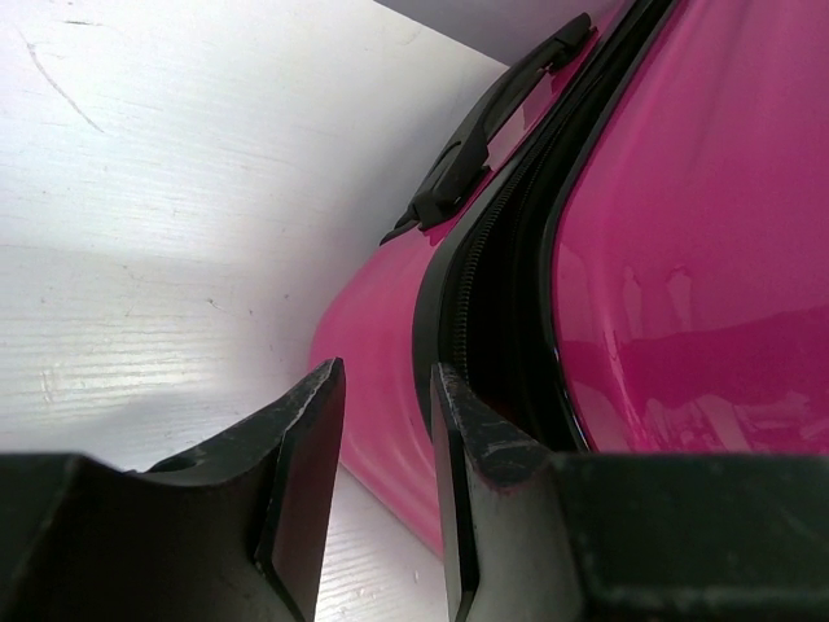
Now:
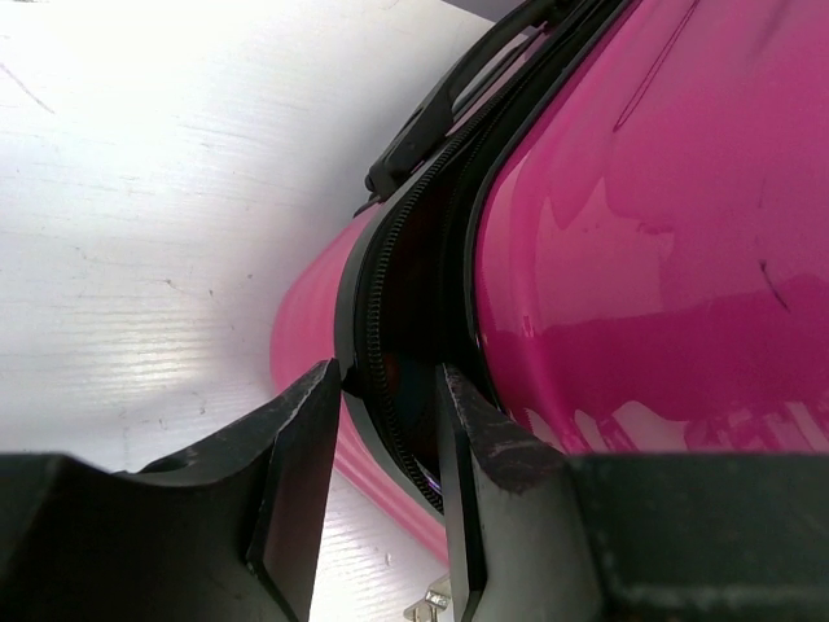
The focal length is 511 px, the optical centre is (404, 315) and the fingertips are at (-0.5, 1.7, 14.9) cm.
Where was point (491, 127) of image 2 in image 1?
[543, 161]
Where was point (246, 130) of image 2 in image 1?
[281, 154]
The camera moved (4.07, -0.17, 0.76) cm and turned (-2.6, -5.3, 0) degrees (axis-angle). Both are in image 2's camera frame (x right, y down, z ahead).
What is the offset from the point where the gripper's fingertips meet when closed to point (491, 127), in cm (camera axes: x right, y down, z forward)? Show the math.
Match in image 1: (543, 161)
Lens distortion: small
Corrected for the turn = (543, 161) rotated by (2.6, 5.3, 0) degrees = (598, 130)
Disparity in x = 598 - 491 = 107 px
Pixels from centre = 598 - 404 = 194 px
Depth = (focal length * move right - pixels from centre * move ahead) / disparity = (511 * 4.07 - 194 * 0.76) / 107 = (2079.77 - 147.44) / 107 = 1932.33 / 107 = 18.1 cm
Right of the camera = (x - centre x) * depth / focal length = (491 - 404) * 18.1 / 511 = 3.1 cm
Down from the camera = (y - centre y) * depth / focal length = (127 - 315) * 18.1 / 511 = -6.7 cm
Offset = (right, down, depth) - fingertips = (3.1, -6.7, 18.1) - (-0.5, 1.7, 14.9) = (3.6, -8.4, 3.2) cm
Would closing now pinch that exact spot? no
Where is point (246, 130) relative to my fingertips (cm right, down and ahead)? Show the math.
Match in image 1: (281, 154)
Lens distortion: small
Corrected for the turn = (281, 154) rotated by (2.6, 5.3, 0) degrees = (329, 131)
Disparity in x = 329 - 246 = 83 px
Pixels from centre = 329 - 404 = -75 px
Depth = (focal length * move right - pixels from centre * move ahead) / disparity = (511 * 4.07 - (-75) * 0.76) / 83 = (2079.77 - (-57)) / 83 = 2136.77 / 83 = 25.7 cm
Right of the camera: about -8.1 cm
Down from the camera: about -9.5 cm
Offset = (right, down, depth) - fingertips = (-8.1, -9.5, 25.7) - (-0.5, 1.7, 14.9) = (-7.6, -11.2, 10.8) cm
Would closing now pinch that exact spot? no
